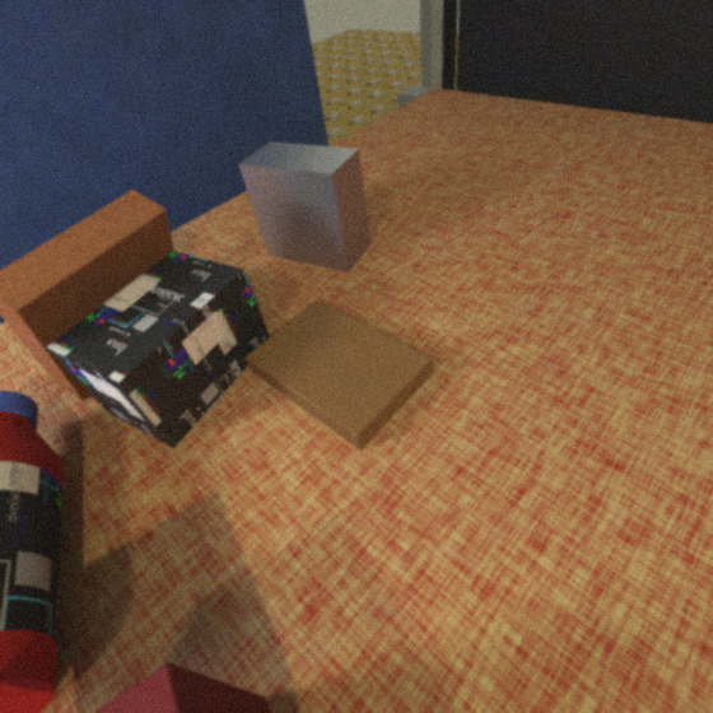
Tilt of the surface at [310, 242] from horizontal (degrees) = 90°
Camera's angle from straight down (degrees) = 43°
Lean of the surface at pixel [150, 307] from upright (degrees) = 90°
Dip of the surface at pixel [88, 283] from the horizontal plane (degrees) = 68°
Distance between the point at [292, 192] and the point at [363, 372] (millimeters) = 144 mm
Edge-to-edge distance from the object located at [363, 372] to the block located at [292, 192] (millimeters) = 50 mm
